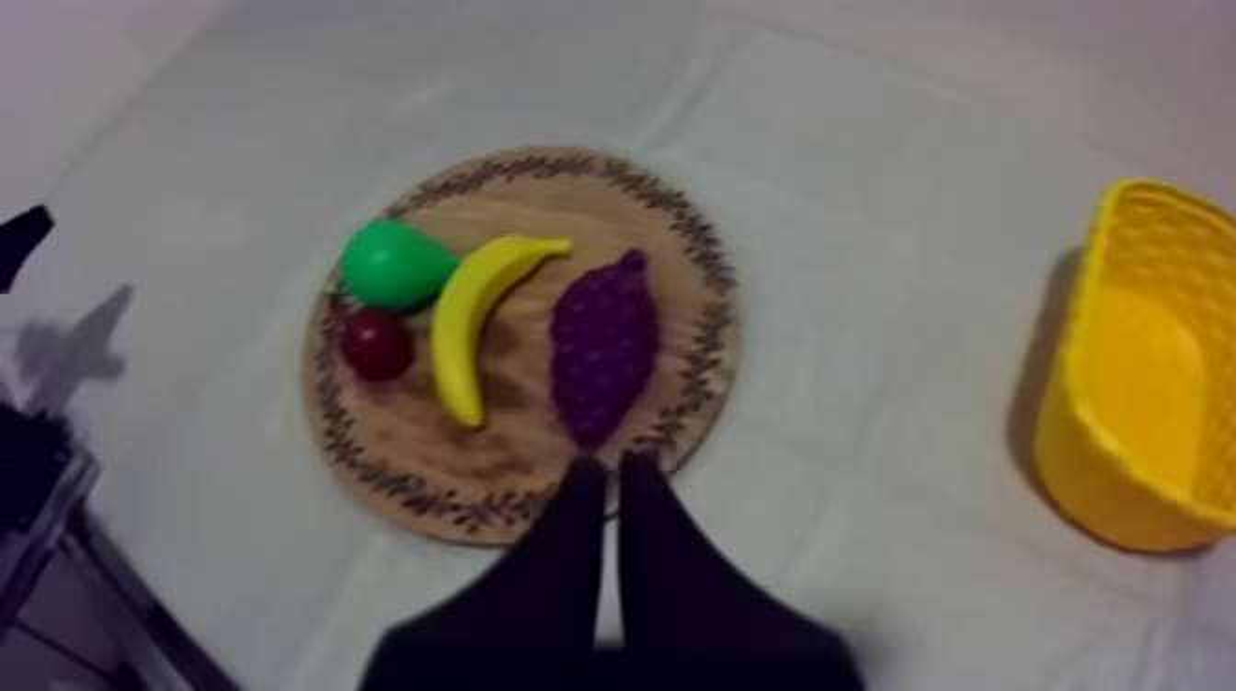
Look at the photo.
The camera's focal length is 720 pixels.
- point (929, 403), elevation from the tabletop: 0.0 cm
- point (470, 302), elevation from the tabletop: 3.5 cm
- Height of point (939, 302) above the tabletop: 0.0 cm
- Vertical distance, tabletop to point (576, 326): 4.7 cm
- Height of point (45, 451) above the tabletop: 4.2 cm
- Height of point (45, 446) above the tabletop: 4.3 cm
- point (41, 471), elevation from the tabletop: 4.0 cm
